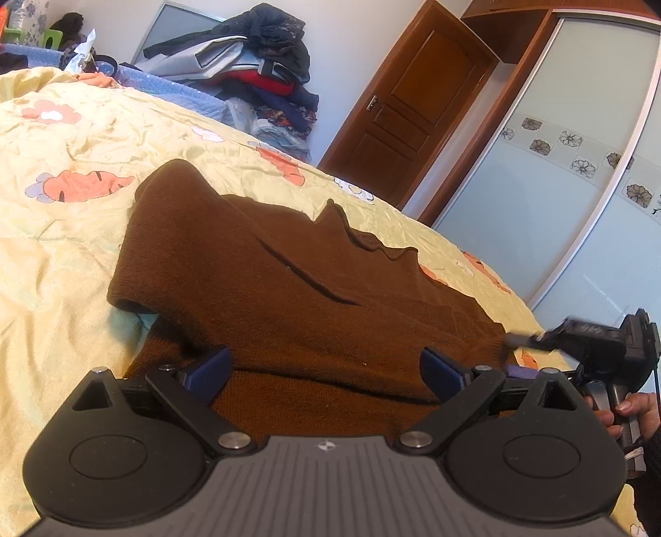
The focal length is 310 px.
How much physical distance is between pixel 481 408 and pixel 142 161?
329 millimetres

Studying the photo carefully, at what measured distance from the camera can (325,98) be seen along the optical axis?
82.95 inches

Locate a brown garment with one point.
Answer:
(288, 289)

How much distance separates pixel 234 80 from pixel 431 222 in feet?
4.644

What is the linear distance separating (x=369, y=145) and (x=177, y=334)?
255.1 centimetres

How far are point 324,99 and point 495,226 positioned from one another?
1632mm

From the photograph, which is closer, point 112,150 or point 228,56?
point 112,150

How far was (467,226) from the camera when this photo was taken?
1.377 m

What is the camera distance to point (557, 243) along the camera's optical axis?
2.938ft

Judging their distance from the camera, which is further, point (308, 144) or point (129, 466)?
point (308, 144)

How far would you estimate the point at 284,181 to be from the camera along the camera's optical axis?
0.444 meters

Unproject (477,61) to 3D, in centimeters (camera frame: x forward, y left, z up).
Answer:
(203.8, -136.2, 191.9)

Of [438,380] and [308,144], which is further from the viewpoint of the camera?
[308,144]

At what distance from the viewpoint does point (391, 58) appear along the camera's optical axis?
196.5 cm

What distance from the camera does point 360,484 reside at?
4.8cm

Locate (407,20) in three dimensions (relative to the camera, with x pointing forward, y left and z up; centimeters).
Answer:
(178.7, -65.2, 203.7)

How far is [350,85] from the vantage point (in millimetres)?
2073

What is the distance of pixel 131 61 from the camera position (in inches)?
61.58
